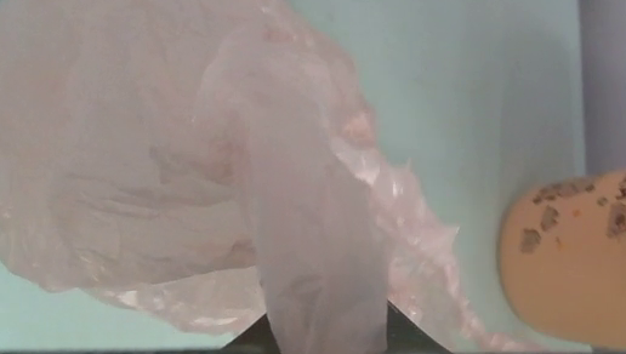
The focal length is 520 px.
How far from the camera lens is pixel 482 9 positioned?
0.714m

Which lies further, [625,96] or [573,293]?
[625,96]

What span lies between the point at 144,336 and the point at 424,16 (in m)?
0.484

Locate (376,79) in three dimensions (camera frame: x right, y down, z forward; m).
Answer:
(0.073, -0.110, 0.591)

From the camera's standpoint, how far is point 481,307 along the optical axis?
63.5 centimetres

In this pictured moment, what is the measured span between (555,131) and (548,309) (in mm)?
293

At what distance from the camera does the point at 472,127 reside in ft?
2.202

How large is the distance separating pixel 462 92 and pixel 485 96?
4.7 centimetres

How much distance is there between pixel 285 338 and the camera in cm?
8.4

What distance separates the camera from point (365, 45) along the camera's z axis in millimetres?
588

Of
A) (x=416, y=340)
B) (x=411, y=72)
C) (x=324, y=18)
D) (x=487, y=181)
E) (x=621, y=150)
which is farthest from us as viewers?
(x=621, y=150)

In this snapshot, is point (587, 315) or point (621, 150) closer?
point (587, 315)

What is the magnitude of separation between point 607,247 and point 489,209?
6.32 inches

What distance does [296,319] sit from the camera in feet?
0.297

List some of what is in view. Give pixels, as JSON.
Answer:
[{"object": "bag", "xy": [177, 148]}]

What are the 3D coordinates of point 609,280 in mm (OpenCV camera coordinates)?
(316, 110, 531)

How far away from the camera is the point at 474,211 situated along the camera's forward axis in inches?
25.66

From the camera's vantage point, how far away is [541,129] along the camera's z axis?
75.6 centimetres
